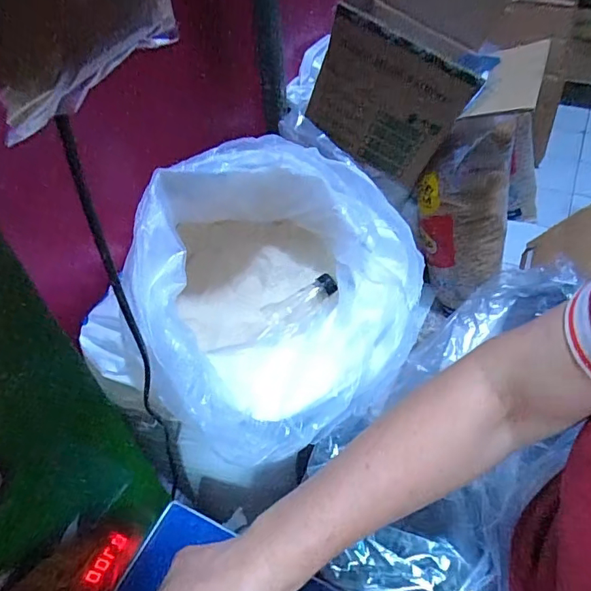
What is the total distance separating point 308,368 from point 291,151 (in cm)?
27.7

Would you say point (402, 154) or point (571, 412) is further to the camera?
point (402, 154)

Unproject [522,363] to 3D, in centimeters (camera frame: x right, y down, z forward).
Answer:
(14.4, 4.3, 30.0)

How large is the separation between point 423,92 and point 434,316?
22.70 inches

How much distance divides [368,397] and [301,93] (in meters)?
0.708

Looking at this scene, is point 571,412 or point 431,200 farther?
point 431,200

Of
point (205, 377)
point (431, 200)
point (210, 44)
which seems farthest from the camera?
point (431, 200)

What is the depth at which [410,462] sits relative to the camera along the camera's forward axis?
0.319m

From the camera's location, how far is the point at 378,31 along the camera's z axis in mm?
627

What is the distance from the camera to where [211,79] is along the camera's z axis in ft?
2.910

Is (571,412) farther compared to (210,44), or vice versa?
(210,44)

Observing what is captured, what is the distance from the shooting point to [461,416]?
12.40 inches

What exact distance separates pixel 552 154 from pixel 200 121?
49.46 inches

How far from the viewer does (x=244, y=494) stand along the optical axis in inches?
21.95

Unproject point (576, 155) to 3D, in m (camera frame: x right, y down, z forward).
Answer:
(0.947, -0.473, 1.594)

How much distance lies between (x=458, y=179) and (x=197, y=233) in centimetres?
48.2

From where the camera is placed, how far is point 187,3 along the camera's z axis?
725 mm

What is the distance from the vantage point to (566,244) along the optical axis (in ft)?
3.090

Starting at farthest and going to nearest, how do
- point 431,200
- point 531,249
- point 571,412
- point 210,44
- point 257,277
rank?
point 531,249
point 431,200
point 210,44
point 257,277
point 571,412

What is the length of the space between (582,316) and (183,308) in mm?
545

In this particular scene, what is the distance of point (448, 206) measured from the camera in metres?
0.886

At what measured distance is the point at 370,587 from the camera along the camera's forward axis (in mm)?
412

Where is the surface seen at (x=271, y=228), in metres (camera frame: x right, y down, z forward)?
(-0.036, -0.100, 0.705)
